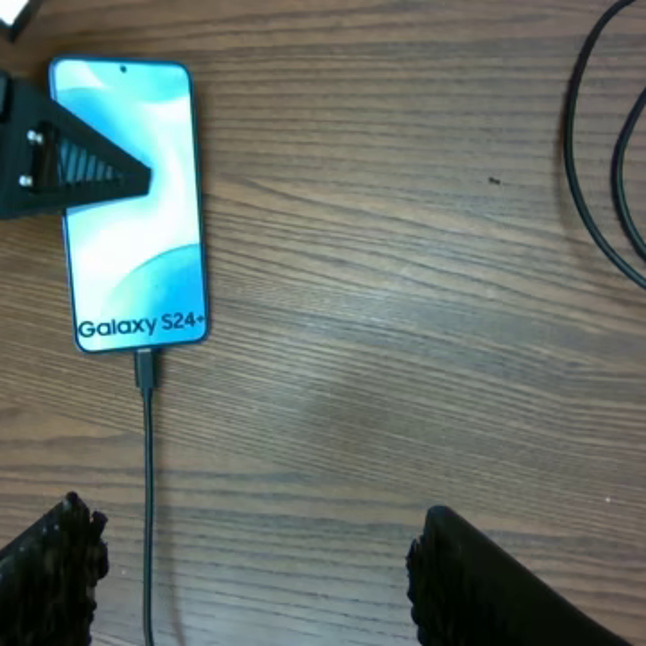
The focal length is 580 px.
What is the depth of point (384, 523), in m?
0.325
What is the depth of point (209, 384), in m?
0.345
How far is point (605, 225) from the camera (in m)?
0.317
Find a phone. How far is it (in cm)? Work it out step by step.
Position in the image: (135, 250)
Edge pixels: (119, 60), (143, 346)
Size in the image = sqrt((143 - 119)**2 + (346 - 60)**2) = 287 px
True size ~ 15.6 cm
Depth = focal length * true size / size in the image = 580 * 15.6 / 287 = 31.5 cm
